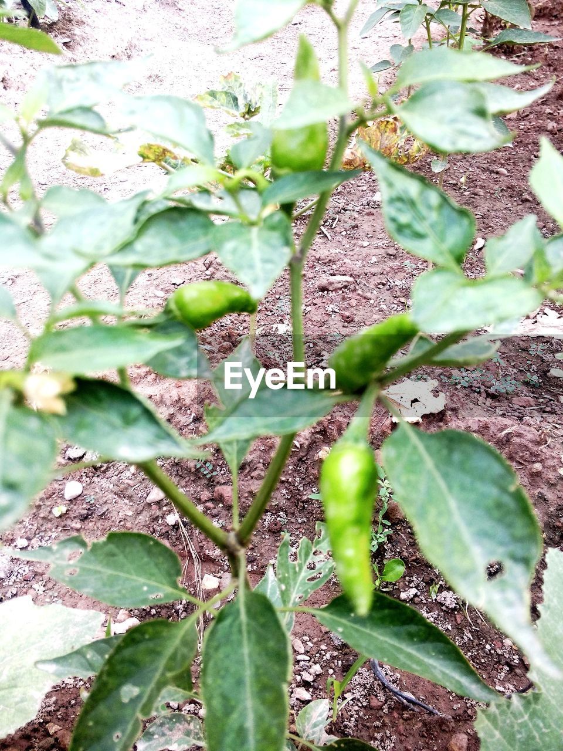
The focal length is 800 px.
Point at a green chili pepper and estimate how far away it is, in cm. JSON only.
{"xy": [351, 506], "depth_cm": 25.6}
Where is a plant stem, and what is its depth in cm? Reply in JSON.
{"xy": [265, 490], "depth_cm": 31.8}
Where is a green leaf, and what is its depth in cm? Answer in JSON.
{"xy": [470, 523], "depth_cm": 23.9}
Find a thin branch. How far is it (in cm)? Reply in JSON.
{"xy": [399, 693], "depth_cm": 46.7}
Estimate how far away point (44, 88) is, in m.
0.286
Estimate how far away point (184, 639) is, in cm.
32.4
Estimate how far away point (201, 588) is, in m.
0.514
